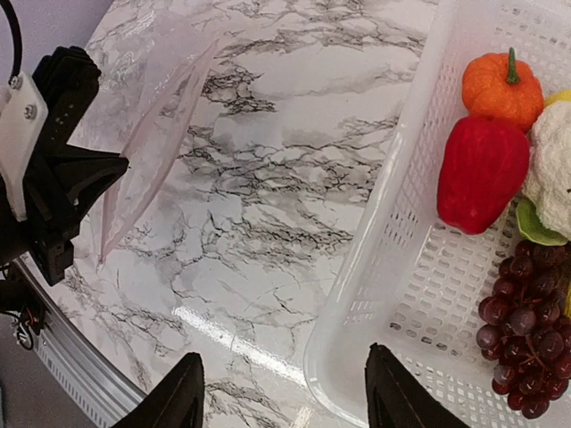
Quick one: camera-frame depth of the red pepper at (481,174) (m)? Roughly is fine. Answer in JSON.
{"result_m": 0.19}
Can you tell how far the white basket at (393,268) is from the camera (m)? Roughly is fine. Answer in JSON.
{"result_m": 0.21}
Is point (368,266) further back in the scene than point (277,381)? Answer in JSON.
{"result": false}
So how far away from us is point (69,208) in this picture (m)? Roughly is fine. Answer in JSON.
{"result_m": 0.15}
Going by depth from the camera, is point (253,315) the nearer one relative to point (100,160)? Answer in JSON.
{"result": false}
